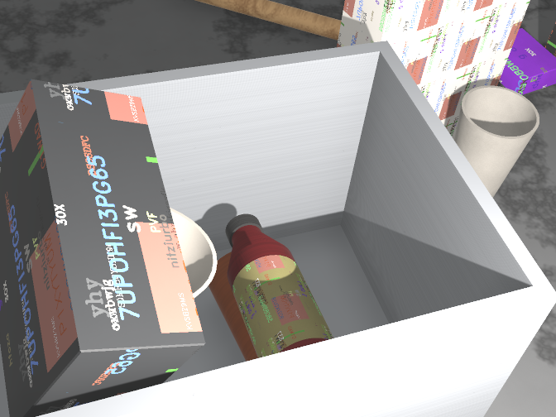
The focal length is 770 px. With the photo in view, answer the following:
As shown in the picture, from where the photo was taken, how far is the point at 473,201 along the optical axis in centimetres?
51.5

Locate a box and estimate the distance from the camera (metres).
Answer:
(83, 252), 0.389 metres

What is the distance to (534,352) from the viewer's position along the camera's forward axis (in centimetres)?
69.5

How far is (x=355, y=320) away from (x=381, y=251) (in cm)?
6.9

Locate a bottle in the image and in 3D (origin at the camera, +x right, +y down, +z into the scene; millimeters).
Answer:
(270, 291), at (-5, 60, 550)

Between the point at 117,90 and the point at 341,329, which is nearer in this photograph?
the point at 117,90

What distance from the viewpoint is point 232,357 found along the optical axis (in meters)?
0.663

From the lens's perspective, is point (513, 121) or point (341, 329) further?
point (513, 121)

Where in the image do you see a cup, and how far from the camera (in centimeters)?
(496,119), 79.4 centimeters

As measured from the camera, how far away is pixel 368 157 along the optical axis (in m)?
0.671

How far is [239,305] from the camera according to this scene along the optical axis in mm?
574

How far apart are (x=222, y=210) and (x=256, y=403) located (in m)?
0.285

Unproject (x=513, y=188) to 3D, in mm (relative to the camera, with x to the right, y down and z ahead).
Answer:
(258, -22, 831)

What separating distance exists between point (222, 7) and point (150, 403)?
69.5 centimetres

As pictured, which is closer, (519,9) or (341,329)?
(341,329)

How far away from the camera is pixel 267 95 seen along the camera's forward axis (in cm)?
60.5

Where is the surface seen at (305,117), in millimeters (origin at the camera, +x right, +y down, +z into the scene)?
(23, -76, 638)

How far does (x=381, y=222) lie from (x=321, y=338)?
18.3 centimetres

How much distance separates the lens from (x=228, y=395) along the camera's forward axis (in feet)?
1.357

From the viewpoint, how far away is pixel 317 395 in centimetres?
45.1
